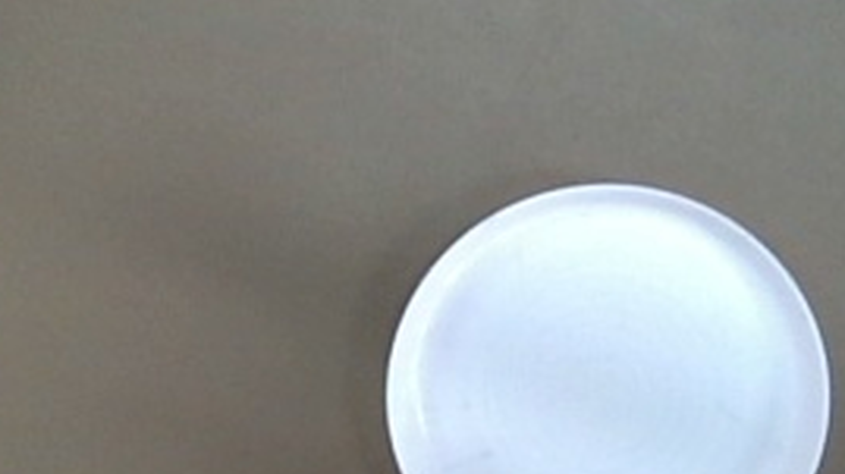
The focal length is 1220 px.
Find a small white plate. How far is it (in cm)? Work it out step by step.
Pixel: (610, 368)
Opposite edges: (387, 397), (827, 397)
Size in the image = 827 - 387 = 440 px
Physical size ≈ 18.6 cm
Depth = focal length · physical size / size in the image = 1220 · 18.6 / 440 = 51.6 cm
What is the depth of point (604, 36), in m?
0.512
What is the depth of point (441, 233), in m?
0.534
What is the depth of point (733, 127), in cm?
51.0
